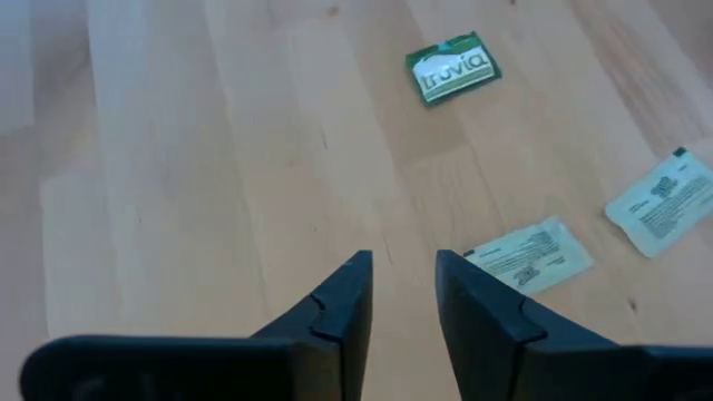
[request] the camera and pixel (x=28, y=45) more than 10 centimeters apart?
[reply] Yes
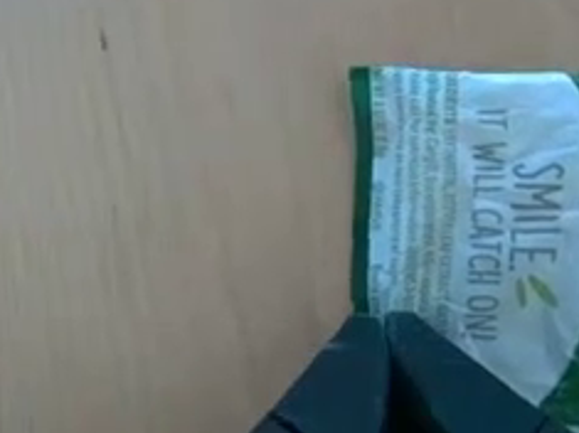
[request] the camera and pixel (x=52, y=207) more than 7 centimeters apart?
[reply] Yes
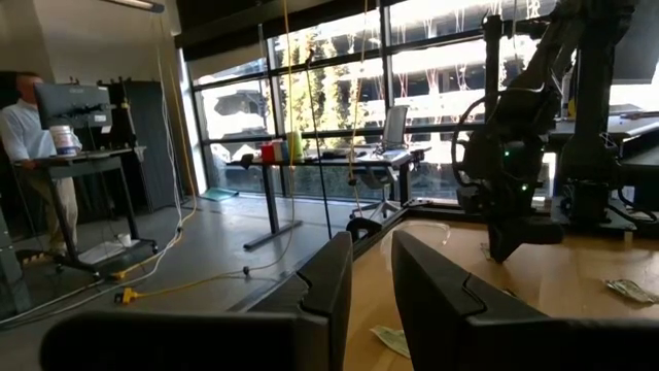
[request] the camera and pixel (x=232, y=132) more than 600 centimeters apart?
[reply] No
